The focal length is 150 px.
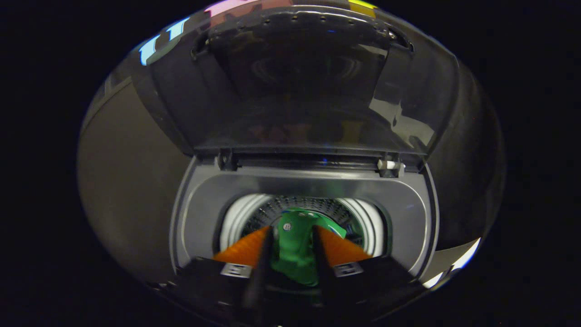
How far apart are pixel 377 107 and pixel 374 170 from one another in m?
0.12

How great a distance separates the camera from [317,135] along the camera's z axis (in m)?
0.19

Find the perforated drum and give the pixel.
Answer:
(267,213)

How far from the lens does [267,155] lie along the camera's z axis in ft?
0.76

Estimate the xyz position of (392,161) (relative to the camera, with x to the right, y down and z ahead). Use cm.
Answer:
(15.9, -0.7, 19.7)

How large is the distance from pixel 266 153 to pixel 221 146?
0.265ft

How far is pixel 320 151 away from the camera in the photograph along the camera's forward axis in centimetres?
21.5

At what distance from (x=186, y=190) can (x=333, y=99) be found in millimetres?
285

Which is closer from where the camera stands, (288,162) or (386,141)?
(386,141)

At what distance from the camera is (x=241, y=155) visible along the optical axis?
0.24 meters

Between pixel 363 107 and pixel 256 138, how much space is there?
0.15 m

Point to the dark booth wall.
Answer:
(131, 181)

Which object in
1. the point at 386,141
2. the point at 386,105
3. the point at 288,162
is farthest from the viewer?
the point at 288,162

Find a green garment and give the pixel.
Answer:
(294, 245)

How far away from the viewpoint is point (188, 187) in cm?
21.2

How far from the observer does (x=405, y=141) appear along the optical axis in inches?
6.82

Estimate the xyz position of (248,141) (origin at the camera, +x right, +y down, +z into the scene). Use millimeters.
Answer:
(-71, -42, 213)

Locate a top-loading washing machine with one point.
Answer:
[299,181]

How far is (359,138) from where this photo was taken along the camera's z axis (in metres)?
0.18

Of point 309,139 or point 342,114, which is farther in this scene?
point 309,139

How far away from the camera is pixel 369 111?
150 mm
